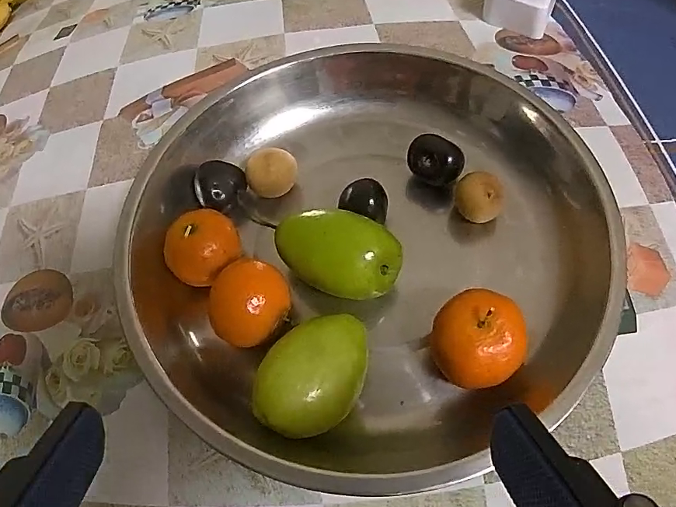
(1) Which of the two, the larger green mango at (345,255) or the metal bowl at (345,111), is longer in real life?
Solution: The metal bowl.
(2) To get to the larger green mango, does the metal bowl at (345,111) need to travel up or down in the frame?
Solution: Down.
